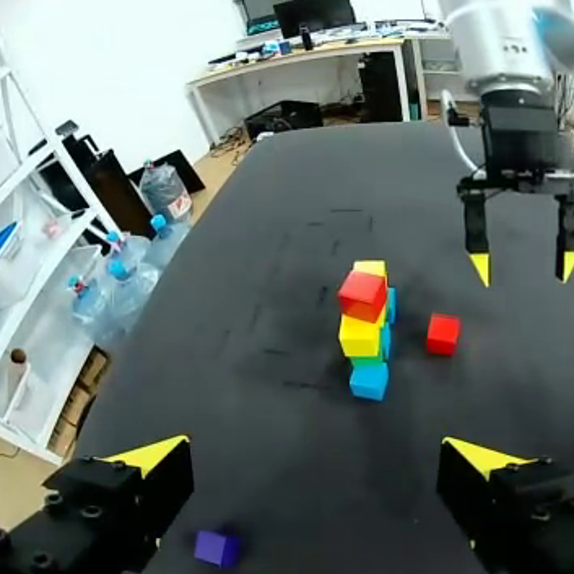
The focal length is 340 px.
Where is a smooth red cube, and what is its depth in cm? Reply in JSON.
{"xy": [365, 293], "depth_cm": 27.2}
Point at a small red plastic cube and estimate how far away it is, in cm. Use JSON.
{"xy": [444, 327], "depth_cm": 33.6}
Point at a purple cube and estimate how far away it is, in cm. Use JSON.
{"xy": [220, 550], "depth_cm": 25.0}
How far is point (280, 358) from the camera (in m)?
0.397
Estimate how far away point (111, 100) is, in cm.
175.4
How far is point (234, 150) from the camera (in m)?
2.663
